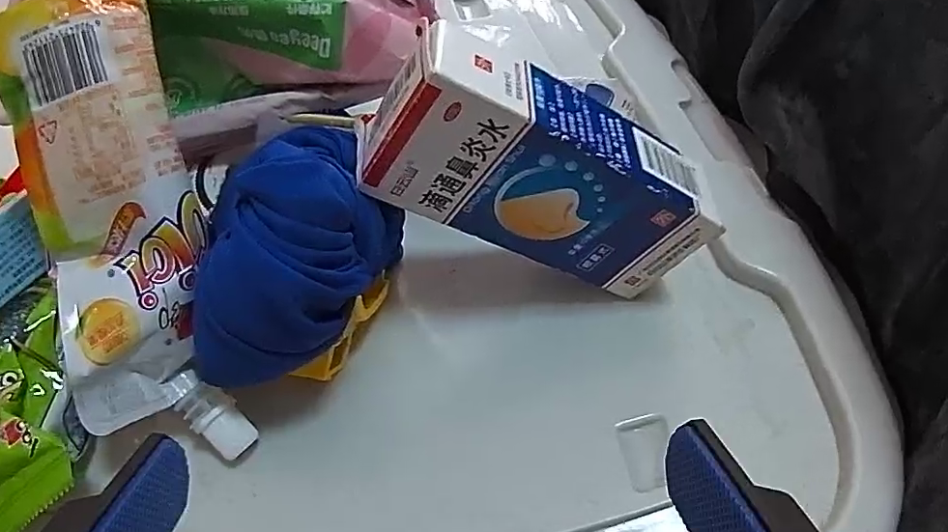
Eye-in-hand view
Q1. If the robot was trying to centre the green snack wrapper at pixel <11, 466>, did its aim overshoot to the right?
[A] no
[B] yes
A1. [B] yes

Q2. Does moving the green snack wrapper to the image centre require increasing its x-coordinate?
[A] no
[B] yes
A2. [B] yes

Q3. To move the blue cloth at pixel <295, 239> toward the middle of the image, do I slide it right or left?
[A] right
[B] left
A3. [A] right

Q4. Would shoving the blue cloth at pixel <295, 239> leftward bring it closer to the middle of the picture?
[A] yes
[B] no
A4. [B] no

